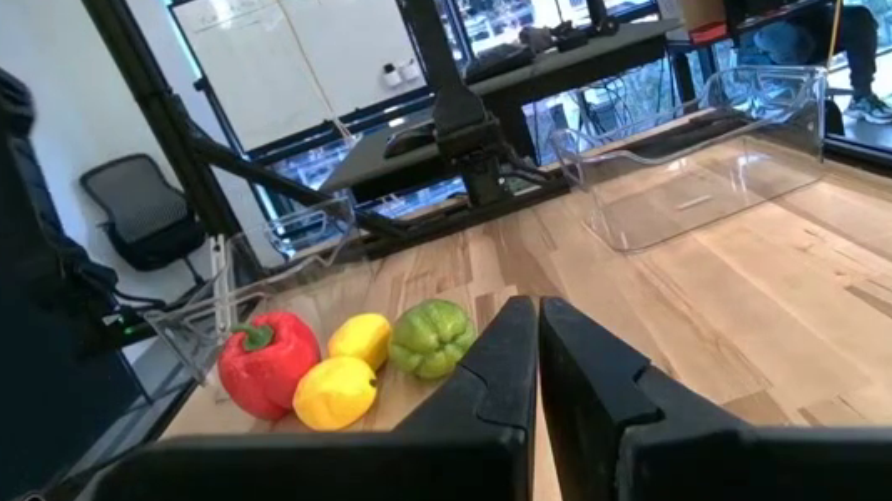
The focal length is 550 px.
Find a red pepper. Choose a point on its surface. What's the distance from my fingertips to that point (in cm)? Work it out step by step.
Where the fingertips would meet: pixel (545, 321), depth ≈ 10.9 cm
Red pepper: pixel (269, 358), depth ≈ 43.4 cm
Ahead = object depth − fingertip depth = 43.4 − 10.9 = 32.5 cm
Right of the fingertips ≈ -18.9 cm
Down from the fingertips ≈ 8.5 cm
Distance = √(ahead² + right² + down²) = √(32.5² + (-18.9)² + 8.5²) = 38.5 cm
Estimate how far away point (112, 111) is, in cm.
343.2
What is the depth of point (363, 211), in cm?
78.8
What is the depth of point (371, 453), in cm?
3.5
